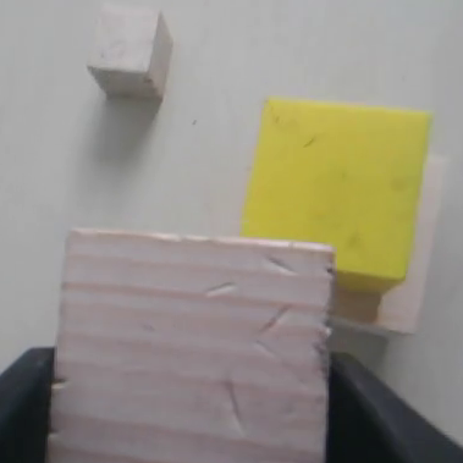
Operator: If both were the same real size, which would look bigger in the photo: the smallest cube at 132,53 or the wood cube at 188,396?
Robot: the wood cube
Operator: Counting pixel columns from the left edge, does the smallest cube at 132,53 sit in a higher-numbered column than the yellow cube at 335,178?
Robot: no
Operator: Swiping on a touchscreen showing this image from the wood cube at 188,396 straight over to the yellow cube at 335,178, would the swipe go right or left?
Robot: right
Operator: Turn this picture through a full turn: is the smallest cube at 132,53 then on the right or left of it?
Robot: left
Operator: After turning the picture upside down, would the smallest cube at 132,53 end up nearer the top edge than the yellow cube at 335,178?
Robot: no
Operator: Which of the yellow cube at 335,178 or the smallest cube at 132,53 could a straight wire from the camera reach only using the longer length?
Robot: the smallest cube
